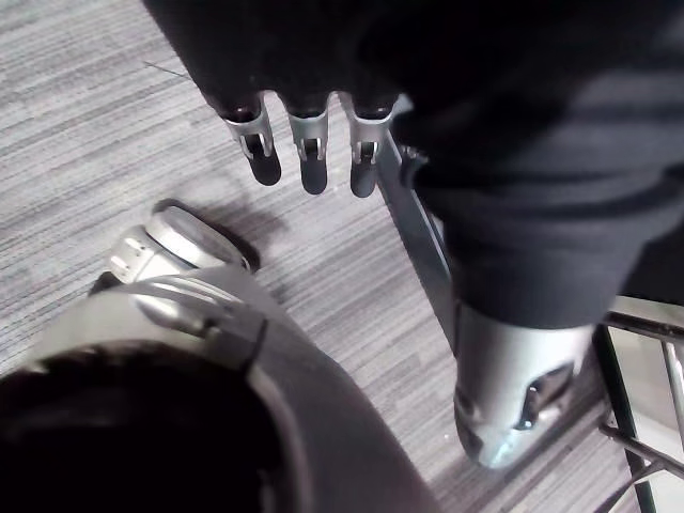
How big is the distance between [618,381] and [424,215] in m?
0.735

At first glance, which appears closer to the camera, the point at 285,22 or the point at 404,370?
the point at 285,22

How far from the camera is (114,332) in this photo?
0.446 ft

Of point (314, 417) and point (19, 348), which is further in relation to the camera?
point (19, 348)

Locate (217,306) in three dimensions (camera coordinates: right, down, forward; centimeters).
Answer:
(-7.0, 2.1, 16.8)

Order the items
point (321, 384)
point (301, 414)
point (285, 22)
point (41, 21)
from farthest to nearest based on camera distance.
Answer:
point (41, 21), point (321, 384), point (301, 414), point (285, 22)

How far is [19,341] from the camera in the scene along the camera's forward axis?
1.594ft

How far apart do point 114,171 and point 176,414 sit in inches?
20.93

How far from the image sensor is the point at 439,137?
0.062 metres

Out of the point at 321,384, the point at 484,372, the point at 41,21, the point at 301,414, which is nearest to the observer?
the point at 484,372

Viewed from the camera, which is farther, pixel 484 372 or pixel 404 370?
pixel 404 370

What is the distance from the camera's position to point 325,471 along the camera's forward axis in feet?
0.350

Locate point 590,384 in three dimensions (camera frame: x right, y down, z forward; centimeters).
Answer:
(63.5, 31.4, 86.8)

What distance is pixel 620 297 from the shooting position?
690mm

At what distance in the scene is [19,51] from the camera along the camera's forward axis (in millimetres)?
456

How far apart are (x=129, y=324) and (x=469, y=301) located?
0.141 meters

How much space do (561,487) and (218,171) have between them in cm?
115.0

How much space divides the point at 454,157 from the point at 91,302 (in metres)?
0.188

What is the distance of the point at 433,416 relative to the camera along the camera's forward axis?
71.0 cm

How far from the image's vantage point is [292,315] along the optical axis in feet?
1.989

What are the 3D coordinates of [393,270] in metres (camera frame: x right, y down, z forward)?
(0.085, 0.009, 0.661)

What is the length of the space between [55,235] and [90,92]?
22.3 cm

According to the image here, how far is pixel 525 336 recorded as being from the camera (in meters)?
0.079
